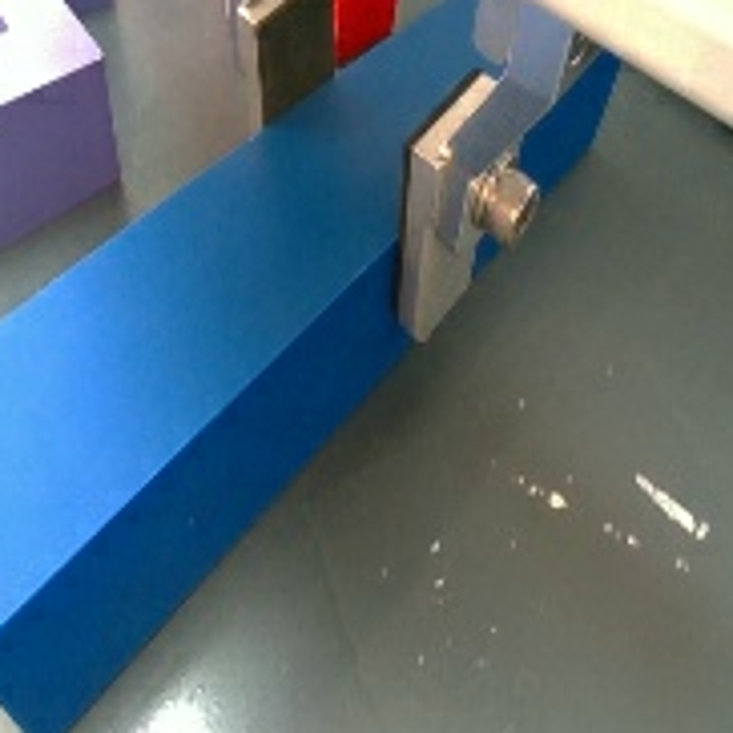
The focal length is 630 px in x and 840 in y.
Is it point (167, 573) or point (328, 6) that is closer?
point (167, 573)

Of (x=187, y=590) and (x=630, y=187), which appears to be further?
(x=630, y=187)

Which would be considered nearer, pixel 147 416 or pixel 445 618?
pixel 147 416

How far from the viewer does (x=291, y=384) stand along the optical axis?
11.4 centimetres

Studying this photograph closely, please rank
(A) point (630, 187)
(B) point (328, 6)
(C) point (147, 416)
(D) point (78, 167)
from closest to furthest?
1. (C) point (147, 416)
2. (B) point (328, 6)
3. (D) point (78, 167)
4. (A) point (630, 187)

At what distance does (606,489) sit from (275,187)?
92mm

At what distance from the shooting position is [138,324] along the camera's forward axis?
10.5 centimetres

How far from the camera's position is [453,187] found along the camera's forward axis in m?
0.108

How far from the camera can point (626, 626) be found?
13.6 cm

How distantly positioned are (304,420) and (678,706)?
3.40 inches

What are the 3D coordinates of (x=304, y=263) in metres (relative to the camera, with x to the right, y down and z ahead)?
(-0.012, -0.014, 0.116)

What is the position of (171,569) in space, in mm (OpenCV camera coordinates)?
(-35, 27, 109)

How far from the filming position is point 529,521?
144 millimetres

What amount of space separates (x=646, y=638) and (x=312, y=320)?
0.287ft

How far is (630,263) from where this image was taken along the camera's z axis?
0.188 meters

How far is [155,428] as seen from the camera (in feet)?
0.313

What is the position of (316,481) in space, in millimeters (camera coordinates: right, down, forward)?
(-11, 19, 141)

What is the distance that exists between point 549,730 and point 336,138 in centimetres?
9.9

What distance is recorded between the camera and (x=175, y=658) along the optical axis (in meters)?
0.119

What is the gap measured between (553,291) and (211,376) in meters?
0.110

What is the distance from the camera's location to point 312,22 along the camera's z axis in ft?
0.447

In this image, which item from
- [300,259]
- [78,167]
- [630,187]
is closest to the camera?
[300,259]

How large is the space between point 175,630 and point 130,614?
0.018 metres
